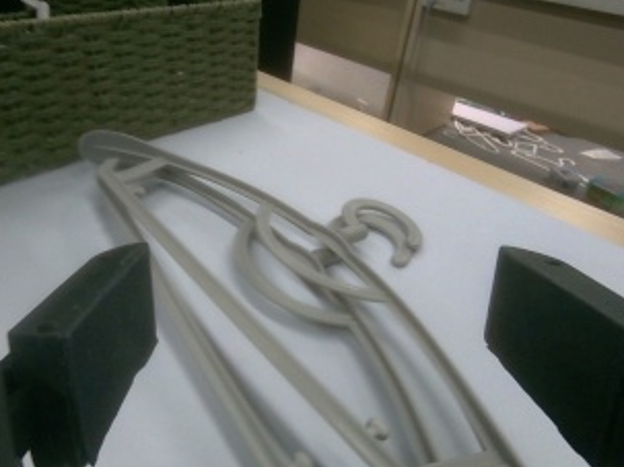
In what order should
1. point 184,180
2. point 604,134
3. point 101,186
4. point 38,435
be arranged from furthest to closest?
1. point 604,134
2. point 184,180
3. point 101,186
4. point 38,435

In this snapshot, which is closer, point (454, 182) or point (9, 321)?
point (9, 321)

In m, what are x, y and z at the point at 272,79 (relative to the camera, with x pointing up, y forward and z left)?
(0.235, 0.680, 0.061)

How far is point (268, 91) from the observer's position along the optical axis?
626 mm

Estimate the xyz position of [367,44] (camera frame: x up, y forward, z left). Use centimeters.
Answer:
(79.2, 189.4, -22.8)

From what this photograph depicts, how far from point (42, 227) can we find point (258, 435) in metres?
0.224

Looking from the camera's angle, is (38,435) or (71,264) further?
(71,264)

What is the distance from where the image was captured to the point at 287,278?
0.301m

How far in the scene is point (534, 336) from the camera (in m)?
0.087

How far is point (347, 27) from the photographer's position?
192.5 centimetres

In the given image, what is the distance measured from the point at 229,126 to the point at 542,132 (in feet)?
7.661

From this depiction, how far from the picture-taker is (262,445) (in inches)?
8.04

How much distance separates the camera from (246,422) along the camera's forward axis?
0.210m

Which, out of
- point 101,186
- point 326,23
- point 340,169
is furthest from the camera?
point 326,23

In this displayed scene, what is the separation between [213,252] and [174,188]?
9.1cm

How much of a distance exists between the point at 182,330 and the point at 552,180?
2.059 metres

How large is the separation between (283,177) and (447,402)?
0.240m

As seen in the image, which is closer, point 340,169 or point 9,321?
point 9,321

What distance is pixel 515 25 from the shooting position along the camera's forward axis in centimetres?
150.7

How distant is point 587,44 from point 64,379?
5.605ft

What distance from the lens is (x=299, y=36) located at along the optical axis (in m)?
2.103

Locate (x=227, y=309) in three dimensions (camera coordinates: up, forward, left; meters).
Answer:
(-0.047, 0.271, 0.052)

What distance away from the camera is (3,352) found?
22.6cm
